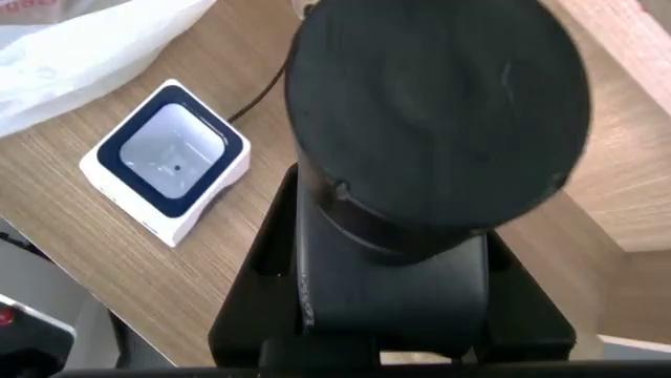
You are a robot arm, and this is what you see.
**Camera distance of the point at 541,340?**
2.8 in

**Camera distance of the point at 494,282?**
3.3 in

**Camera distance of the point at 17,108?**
11.7 in

